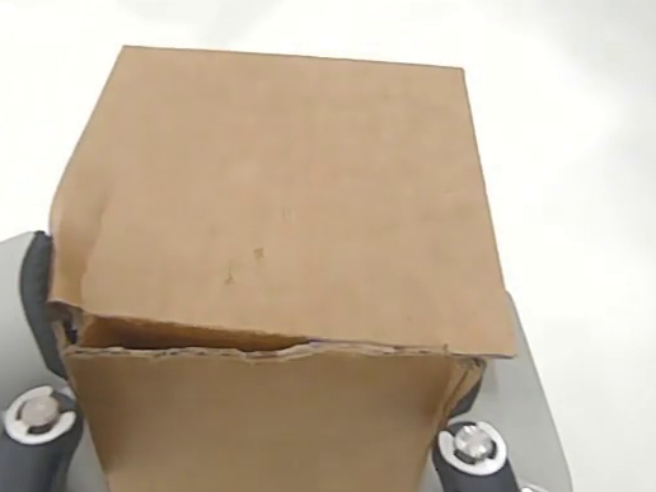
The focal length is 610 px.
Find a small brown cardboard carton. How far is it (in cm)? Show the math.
Pixel: (281, 298)
Edge pixels: (53, 277), (507, 303)
Span in the image = √((507 − 53)² + (303 − 277)²) = 455 px
True span ≈ 7.7 cm
Depth = focal length × true span / span in the image = 610 × 7.7 / 455 = 10.3 cm
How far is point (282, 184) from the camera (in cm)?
11.7
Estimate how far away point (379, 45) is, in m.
0.293
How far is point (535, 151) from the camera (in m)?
0.249
